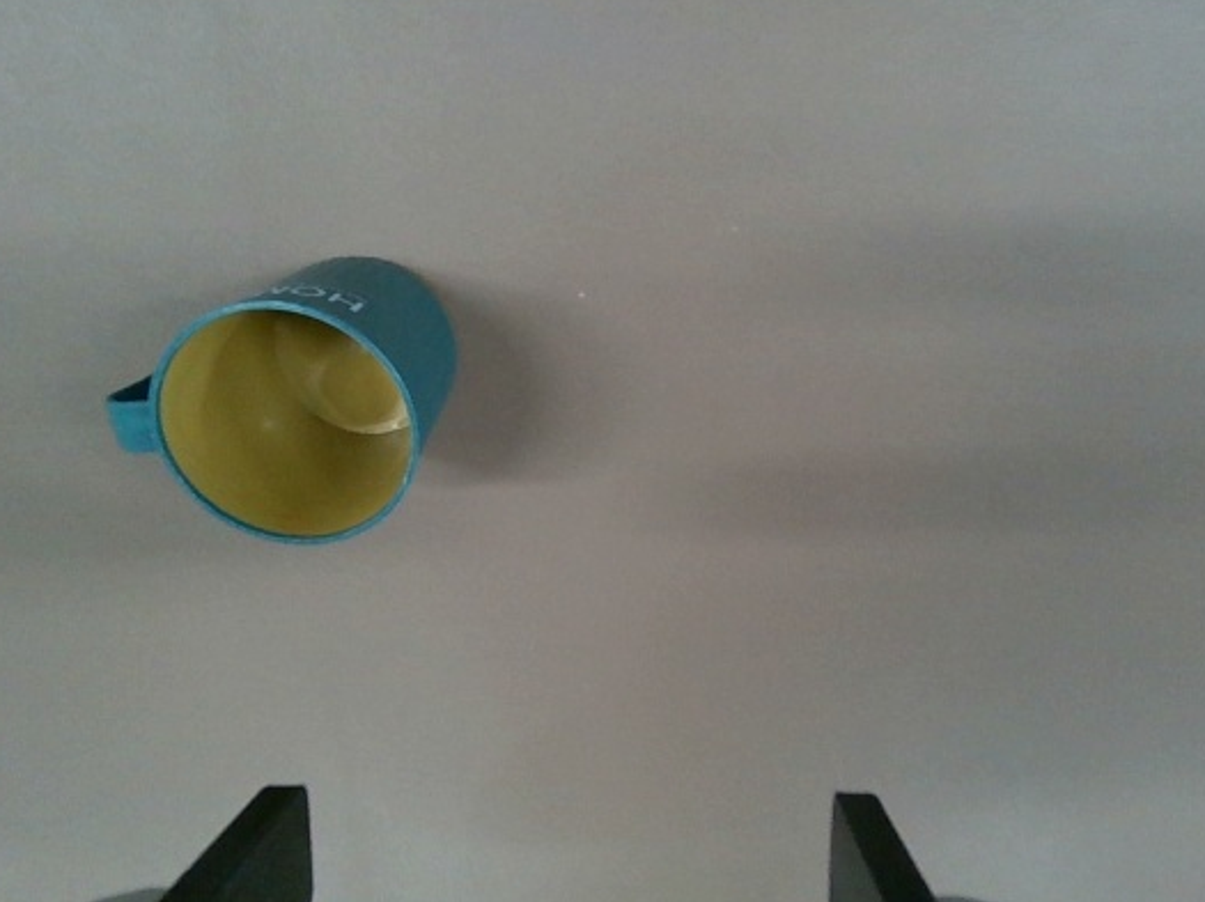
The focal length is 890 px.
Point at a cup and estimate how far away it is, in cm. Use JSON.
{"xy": [292, 405], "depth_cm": 36.5}
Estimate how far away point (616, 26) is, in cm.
31.3
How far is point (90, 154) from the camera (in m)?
0.33
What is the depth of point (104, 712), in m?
0.43
